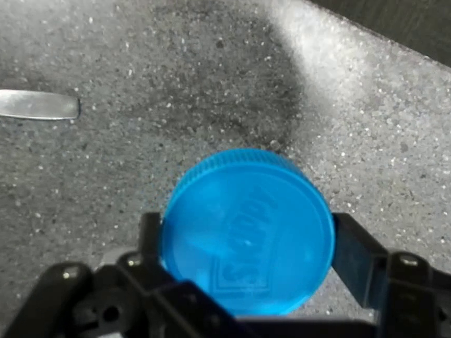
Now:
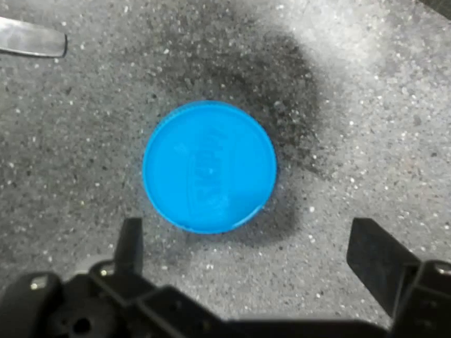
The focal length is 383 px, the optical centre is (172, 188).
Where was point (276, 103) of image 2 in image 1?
[272, 142]
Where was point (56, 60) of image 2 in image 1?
[71, 121]
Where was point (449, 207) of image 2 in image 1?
[443, 223]
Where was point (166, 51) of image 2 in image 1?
[169, 105]
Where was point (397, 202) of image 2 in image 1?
[393, 221]
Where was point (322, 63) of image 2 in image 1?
[310, 103]
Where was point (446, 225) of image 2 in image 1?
[442, 239]
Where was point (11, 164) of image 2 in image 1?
[38, 214]
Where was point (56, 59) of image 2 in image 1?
[71, 120]
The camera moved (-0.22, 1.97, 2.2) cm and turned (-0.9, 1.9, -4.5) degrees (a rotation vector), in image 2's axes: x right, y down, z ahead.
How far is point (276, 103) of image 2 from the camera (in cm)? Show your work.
Same point in image 1: (272, 142)
Lens distortion: small
With the camera's turn undone = (272, 142) rotated by (0.9, -1.9, 4.5) degrees = (262, 144)
Parallax in y = 144 - 103 = 41 px
Pixels from centre = 144 - 188 = -44 px
Depth = (focal length * move down - pixels from centre * move ahead) / parallax = (383 * 1.97 - (-44) * 2.2) / 41 = (754.51 - (-96.8)) / 41 = 851.31 / 41 = 20.8 cm
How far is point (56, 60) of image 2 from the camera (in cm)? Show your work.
Same point in image 1: (71, 121)
Lens distortion: small
With the camera's turn undone = (71, 121) rotated by (0.9, -1.9, 4.5) degrees = (63, 106)
Parallax in y = 106 - 60 = 46 px
Pixels from centre = 106 - 188 = -82 px
Depth = (focal length * move down - pixels from centre * move ahead) / parallax = (383 * 1.97 - (-82) * 2.2) / 46 = (754.51 - (-180.4)) / 46 = 934.91 / 46 = 20.3 cm
